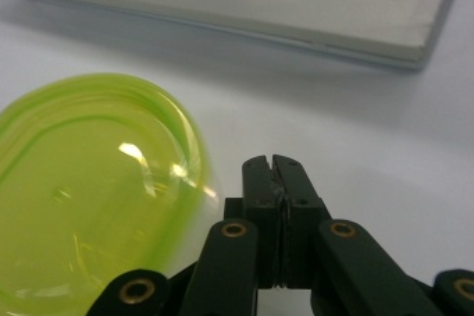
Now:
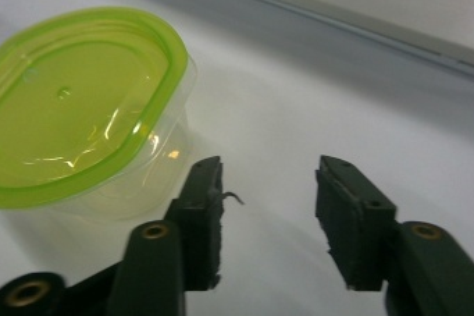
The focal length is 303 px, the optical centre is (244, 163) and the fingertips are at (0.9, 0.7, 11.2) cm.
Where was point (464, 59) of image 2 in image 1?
[330, 43]
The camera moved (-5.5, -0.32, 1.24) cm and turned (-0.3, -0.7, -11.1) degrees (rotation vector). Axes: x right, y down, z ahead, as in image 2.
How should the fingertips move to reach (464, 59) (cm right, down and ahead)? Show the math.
In image 1: (330, 43)
Lens distortion: small
Without the rotation = (330, 43) rotated by (0.3, 0.7, 11.1) degrees = (356, 60)
Disparity in x = 356 − 464 = -108 px
Pixels from centre = 356 − 244 = 112 px
Depth = (focal length × move right − pixels from centre × move ahead) / disparity = (303 × (-5.5) − 112 × 1.24) / (-108) = (-1666.5 − 138.88) / (-108) = -1805.38 / (-108) = 16.7 cm
Right of the camera ≈ 12.3 cm
Down from the camera ≈ -5.9 cm
Offset = (right, down, depth) − fingertips = (12.3, -5.9, 16.7) − (0.9, 0.7, 11.2) = (11.4, -6.6, 5.5) cm
Between the fingers? no
